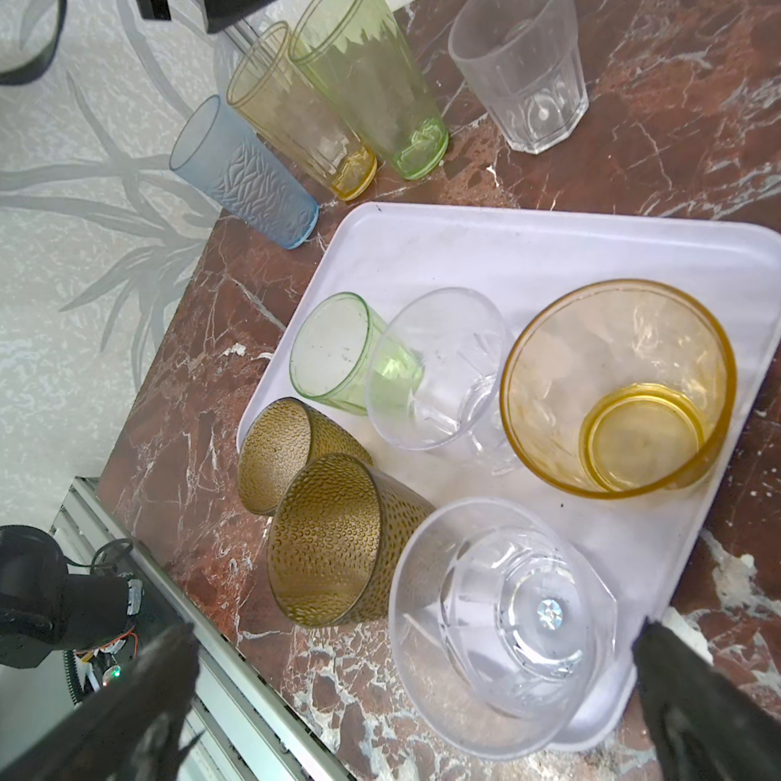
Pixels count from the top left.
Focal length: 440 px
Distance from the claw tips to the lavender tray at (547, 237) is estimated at 29.0 cm.
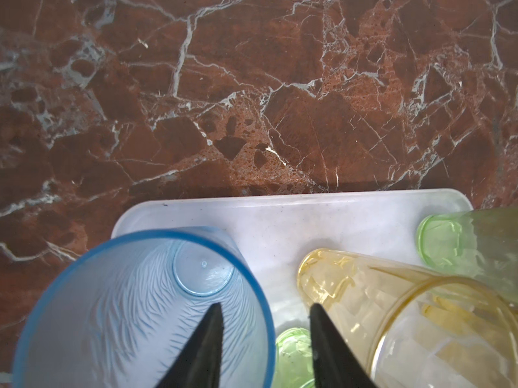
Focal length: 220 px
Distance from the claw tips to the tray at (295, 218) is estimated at 13.9 cm.
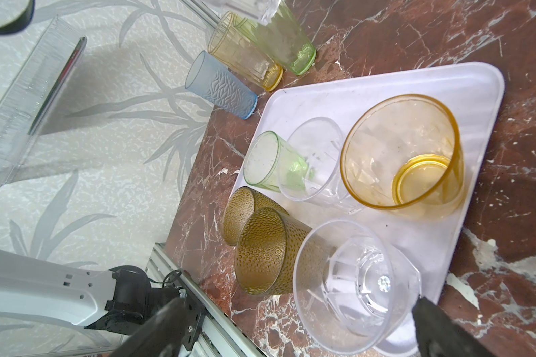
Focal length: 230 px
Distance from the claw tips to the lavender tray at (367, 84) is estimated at 29.7 cm.
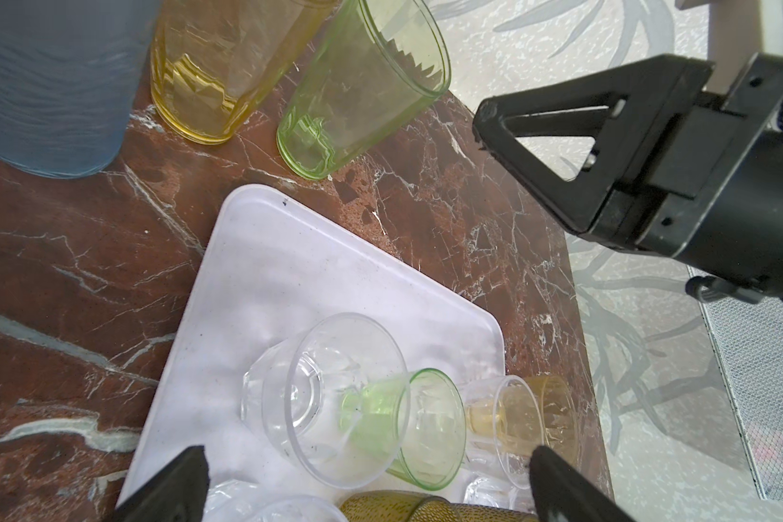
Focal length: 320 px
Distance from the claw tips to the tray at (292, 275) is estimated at 19.0 cm.
